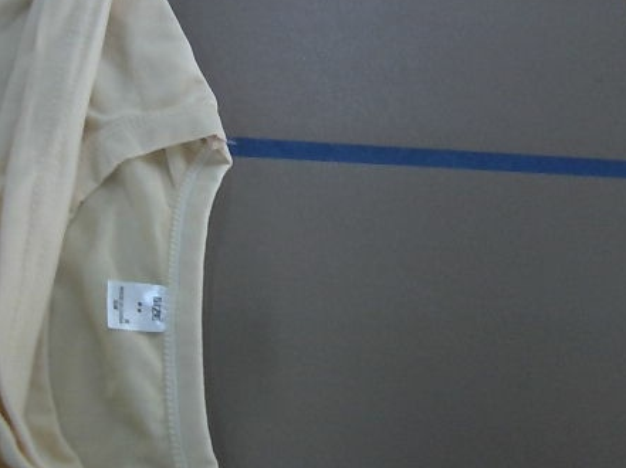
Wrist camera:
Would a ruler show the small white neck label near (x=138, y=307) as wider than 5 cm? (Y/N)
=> N
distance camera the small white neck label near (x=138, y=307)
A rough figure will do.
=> 28 cm
